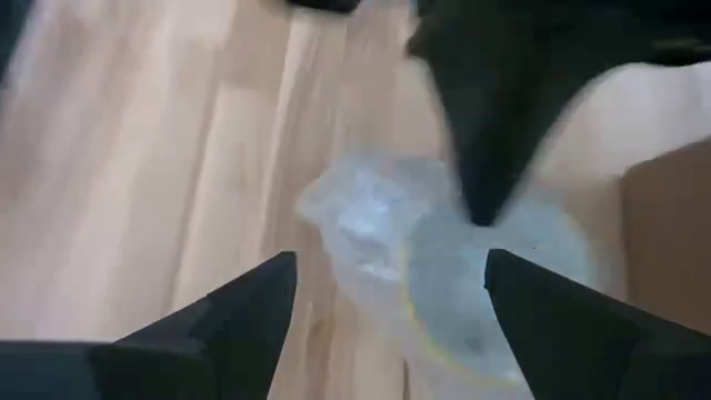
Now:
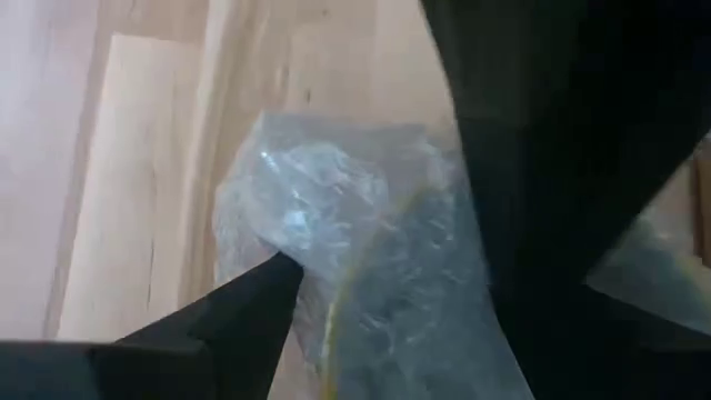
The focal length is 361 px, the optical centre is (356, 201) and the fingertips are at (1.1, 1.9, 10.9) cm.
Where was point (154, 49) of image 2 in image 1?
[247, 96]
